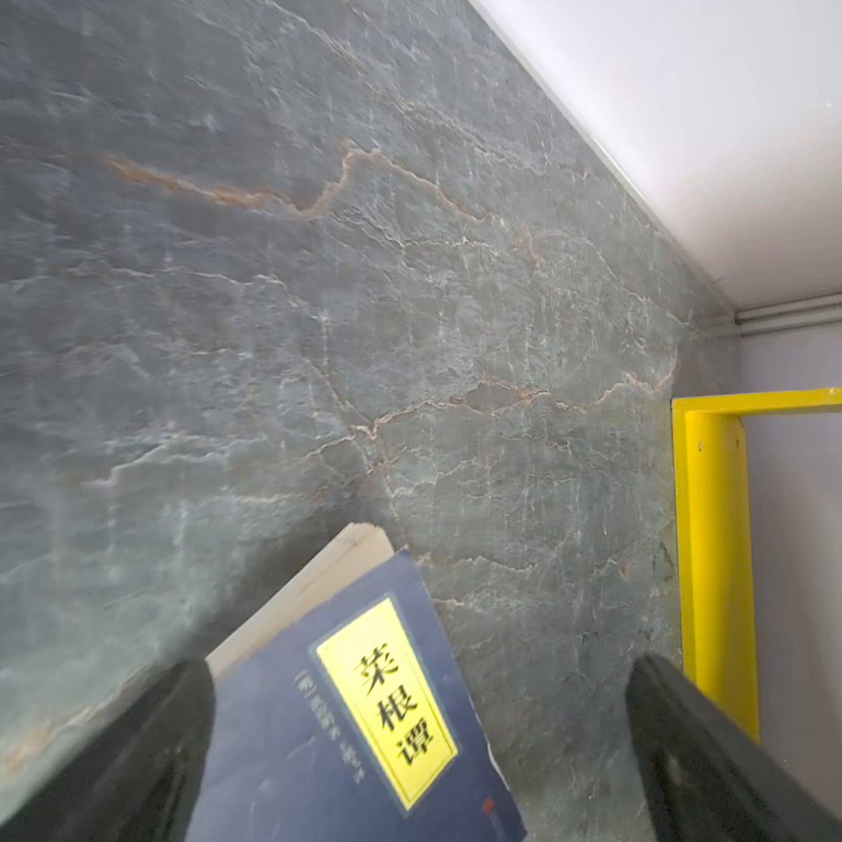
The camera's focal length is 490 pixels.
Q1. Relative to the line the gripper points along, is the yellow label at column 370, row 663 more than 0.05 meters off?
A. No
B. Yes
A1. B

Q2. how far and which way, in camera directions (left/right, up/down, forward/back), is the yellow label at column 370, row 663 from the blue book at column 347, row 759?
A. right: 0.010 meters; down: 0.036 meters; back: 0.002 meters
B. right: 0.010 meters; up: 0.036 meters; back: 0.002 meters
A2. B

